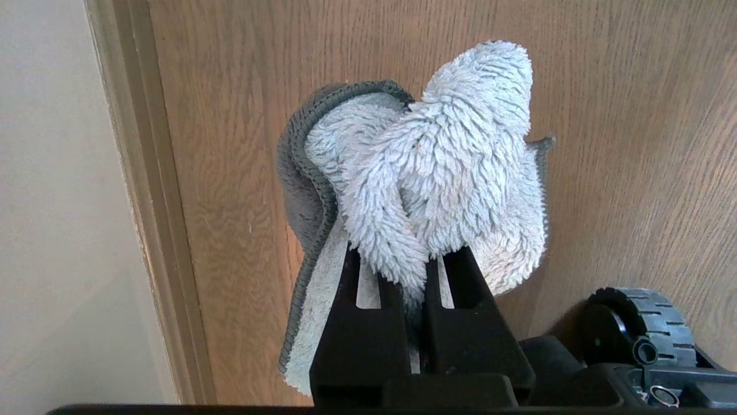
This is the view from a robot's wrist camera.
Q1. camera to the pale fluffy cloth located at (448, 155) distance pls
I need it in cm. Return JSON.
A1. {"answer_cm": 10.2}

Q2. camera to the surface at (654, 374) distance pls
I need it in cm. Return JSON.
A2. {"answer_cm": 36.5}

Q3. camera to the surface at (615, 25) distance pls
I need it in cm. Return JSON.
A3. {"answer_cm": 39.0}

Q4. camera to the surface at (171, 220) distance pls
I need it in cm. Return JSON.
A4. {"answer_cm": 45.1}

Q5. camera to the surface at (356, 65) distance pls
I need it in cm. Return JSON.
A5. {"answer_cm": 41.0}

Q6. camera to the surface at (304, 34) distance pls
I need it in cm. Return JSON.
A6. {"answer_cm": 39.7}

